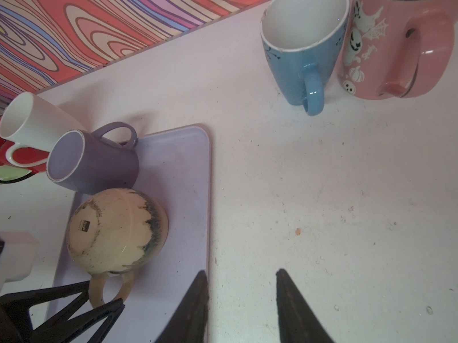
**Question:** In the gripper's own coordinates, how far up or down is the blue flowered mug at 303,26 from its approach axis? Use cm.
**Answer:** Up: 12.7cm.

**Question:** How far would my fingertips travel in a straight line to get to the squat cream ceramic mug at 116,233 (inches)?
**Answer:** 7.0in.

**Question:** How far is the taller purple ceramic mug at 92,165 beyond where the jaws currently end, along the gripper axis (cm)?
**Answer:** 17.9cm.

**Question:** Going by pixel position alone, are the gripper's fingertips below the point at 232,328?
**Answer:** No.

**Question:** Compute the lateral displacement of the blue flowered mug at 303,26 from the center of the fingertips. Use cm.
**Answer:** Right: 8.0cm.

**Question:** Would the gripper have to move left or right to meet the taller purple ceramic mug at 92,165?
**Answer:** Left.

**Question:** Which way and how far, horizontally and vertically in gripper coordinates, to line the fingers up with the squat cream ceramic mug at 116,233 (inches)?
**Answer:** Left: 5.2in, down: 2.6in.

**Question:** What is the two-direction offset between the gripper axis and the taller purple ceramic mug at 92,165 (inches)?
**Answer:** Left: 7.8in, down: 1.0in.

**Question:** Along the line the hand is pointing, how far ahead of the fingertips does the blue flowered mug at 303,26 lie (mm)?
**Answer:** 207mm.

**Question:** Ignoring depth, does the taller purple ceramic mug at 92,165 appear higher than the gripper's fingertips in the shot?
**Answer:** Yes.

